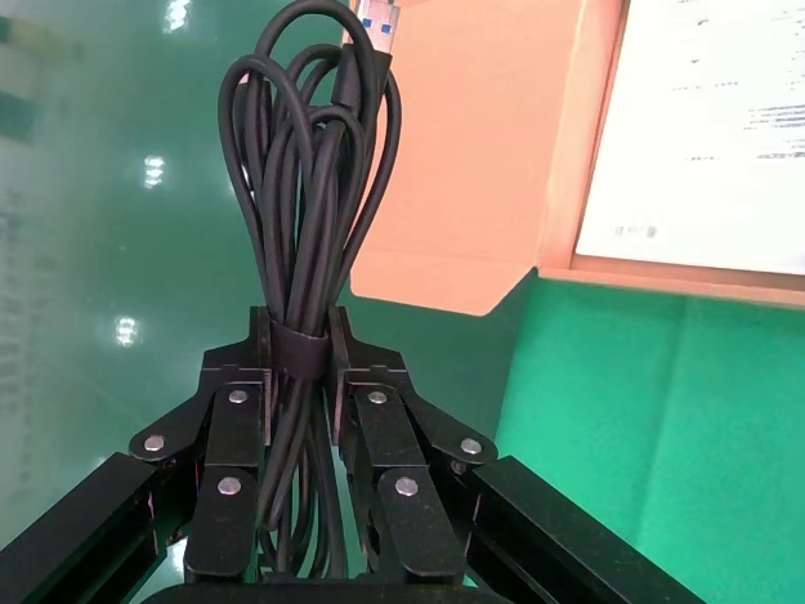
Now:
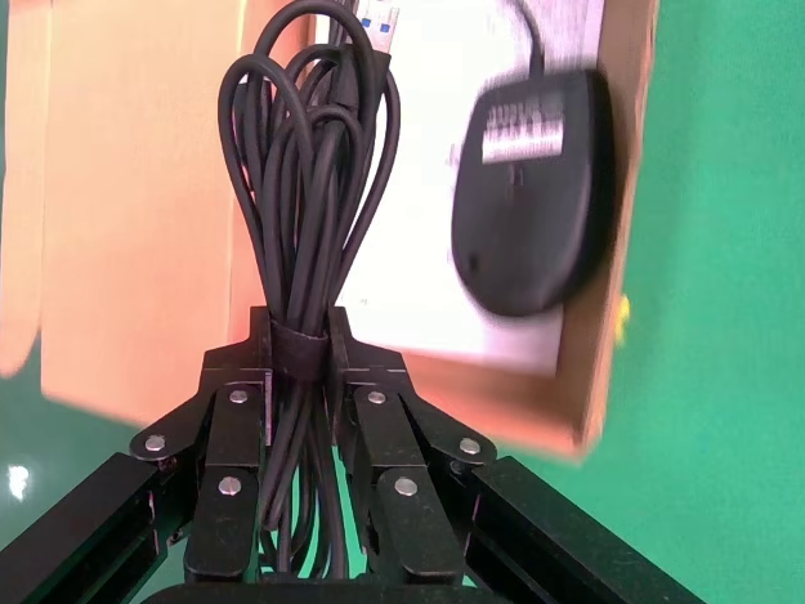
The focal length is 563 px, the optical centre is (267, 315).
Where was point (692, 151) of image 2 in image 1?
out of view
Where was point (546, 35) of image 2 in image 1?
out of view
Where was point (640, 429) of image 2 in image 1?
out of view
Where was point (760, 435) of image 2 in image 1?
out of view
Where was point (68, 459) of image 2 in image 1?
hidden
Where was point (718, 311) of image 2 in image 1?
out of view
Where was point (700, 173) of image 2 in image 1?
out of view
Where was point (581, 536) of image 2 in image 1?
on the gripper
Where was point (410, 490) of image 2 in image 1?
on the gripper
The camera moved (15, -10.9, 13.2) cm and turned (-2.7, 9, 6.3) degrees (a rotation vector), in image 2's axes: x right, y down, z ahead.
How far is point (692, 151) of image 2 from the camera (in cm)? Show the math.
Match in image 1: out of view, so can't triangulate
Depth by eye ≈ 20.0 cm
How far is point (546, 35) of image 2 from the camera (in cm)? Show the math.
Match in image 1: out of view, so can't triangulate
Depth by eye ≈ 22.5 cm
